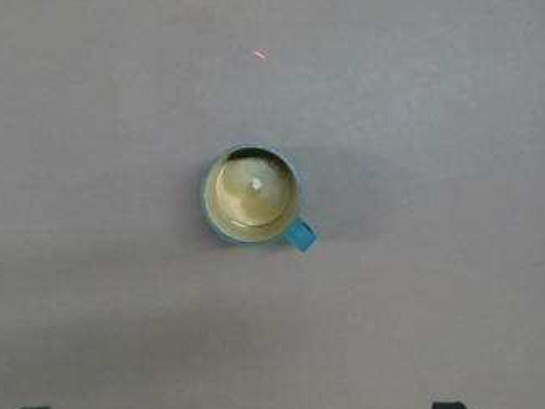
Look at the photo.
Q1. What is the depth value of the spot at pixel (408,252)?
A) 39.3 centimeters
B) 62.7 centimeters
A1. B) 62.7 centimeters

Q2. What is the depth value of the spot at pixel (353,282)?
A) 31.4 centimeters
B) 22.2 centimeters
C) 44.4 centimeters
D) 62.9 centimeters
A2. D) 62.9 centimeters

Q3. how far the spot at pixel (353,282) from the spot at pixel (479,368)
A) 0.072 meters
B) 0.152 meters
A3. B) 0.152 meters

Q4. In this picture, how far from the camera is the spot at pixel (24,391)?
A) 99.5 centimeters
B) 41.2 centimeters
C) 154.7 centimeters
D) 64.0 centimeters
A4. D) 64.0 centimeters

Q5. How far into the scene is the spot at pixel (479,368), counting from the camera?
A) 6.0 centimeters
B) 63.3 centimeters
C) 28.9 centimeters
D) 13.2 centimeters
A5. B) 63.3 centimeters

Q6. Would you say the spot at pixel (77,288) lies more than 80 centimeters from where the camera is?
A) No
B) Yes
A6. A) No

